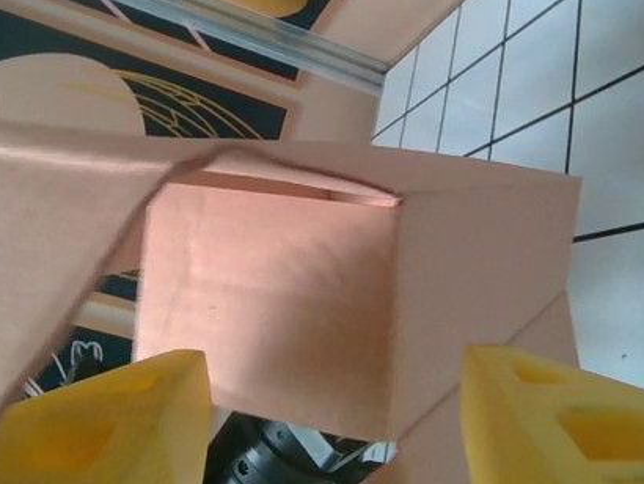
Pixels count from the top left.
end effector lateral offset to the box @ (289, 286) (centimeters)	0.7 to the left
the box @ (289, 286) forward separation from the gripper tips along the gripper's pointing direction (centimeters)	1.9
